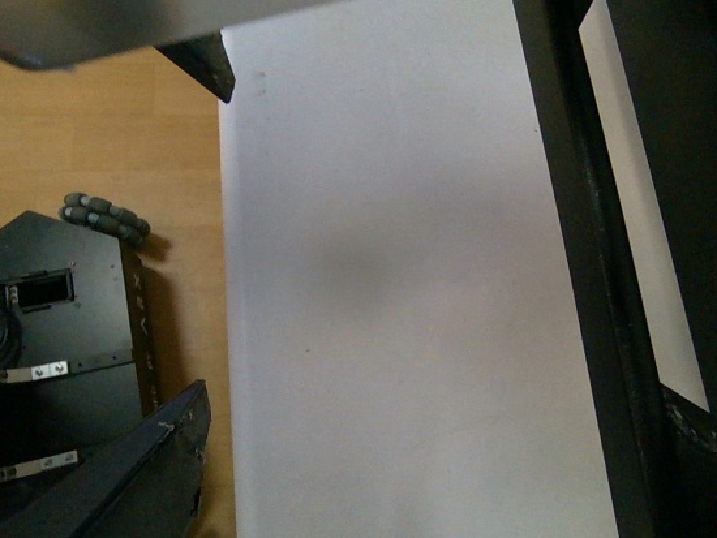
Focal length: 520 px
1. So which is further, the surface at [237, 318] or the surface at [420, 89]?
the surface at [420, 89]
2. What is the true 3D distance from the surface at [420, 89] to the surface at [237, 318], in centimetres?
approximately 16cm
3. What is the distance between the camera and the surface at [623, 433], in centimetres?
approximately 9cm
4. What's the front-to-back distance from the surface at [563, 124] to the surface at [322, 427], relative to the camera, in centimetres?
approximately 14cm
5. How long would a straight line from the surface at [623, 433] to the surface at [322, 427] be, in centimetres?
approximately 17cm
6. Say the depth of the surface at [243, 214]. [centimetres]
approximately 26cm
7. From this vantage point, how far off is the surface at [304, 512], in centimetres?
approximately 23cm
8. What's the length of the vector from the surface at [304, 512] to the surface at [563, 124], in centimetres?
approximately 20cm
